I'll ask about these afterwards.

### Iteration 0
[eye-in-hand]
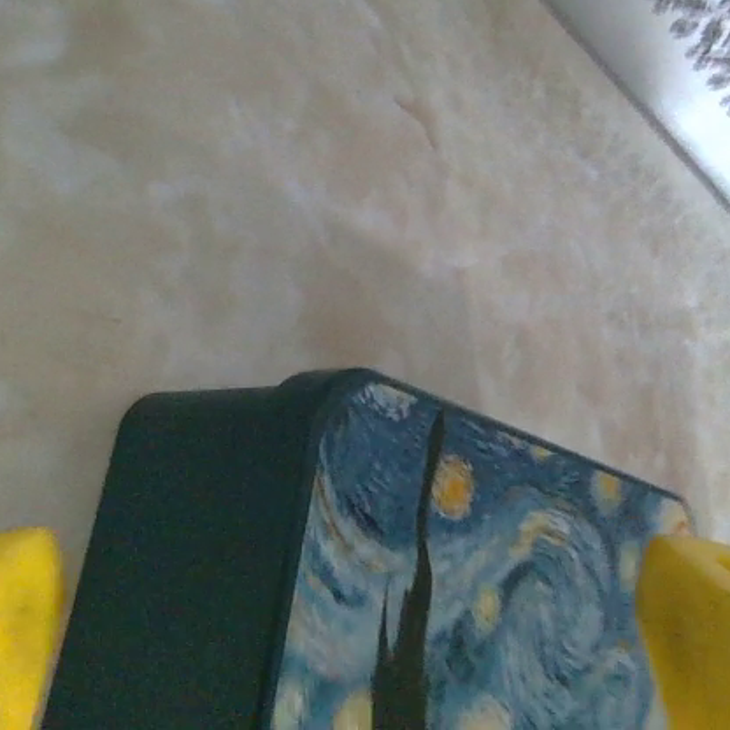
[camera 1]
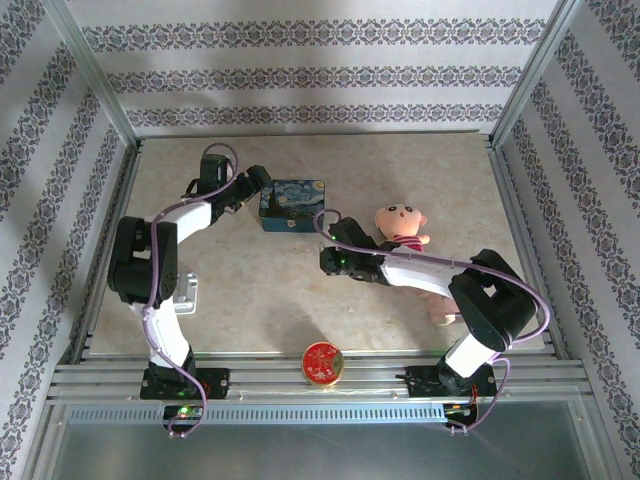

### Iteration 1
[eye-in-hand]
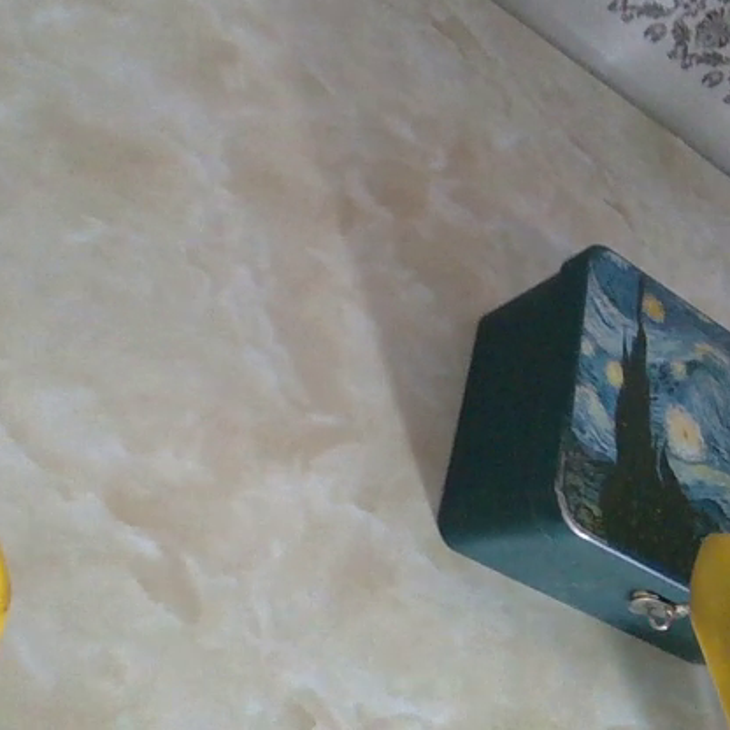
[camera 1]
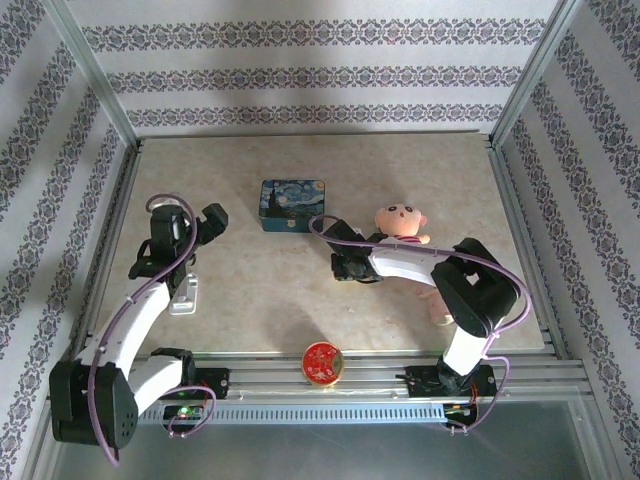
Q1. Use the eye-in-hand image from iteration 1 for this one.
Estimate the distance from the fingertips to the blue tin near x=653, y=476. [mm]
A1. About 204 millimeters.

